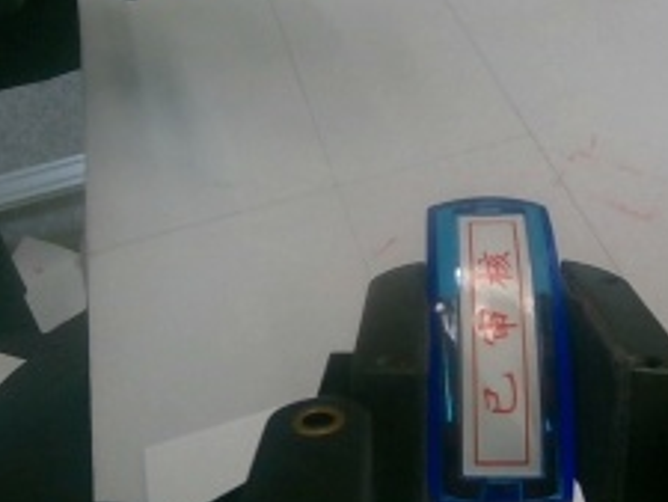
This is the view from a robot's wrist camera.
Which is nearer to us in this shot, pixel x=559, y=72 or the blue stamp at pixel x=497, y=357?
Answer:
Should be the blue stamp at pixel x=497, y=357.
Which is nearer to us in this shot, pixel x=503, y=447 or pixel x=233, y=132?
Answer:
Should be pixel x=503, y=447.
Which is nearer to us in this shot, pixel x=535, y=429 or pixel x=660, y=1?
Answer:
Should be pixel x=535, y=429.
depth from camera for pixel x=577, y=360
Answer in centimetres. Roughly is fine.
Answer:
I'd estimate 8 centimetres.
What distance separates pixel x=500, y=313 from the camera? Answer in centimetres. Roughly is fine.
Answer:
Maybe 9 centimetres.
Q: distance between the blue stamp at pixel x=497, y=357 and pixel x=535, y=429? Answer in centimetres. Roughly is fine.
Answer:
The distance is about 1 centimetre.
